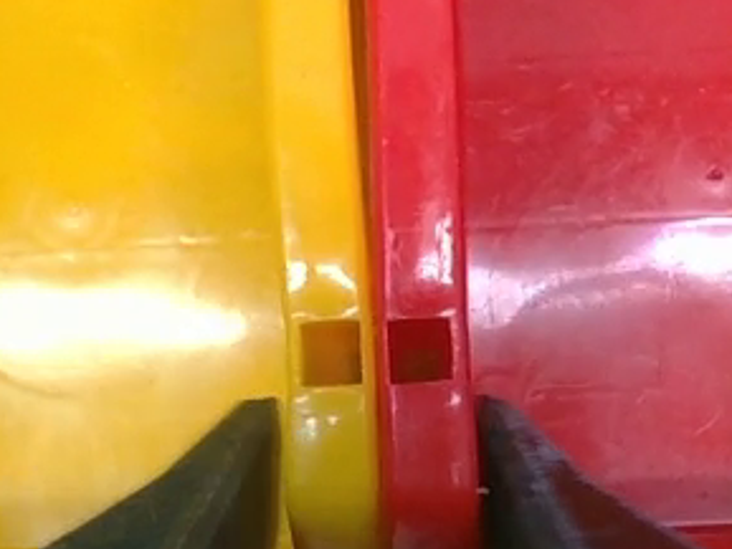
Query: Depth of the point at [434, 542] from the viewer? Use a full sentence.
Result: The distance from the camera to the point at [434, 542] is 4.4 inches.
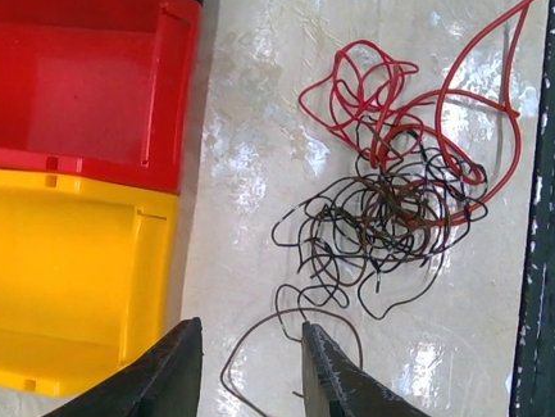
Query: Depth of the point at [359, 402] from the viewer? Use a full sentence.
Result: The distance from the camera to the point at [359, 402] is 3.3 inches.
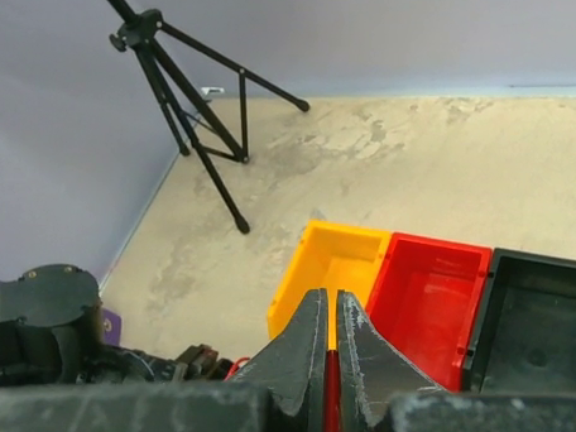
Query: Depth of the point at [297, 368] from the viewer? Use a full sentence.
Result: The distance from the camera to the point at [297, 368] is 3.4 inches.
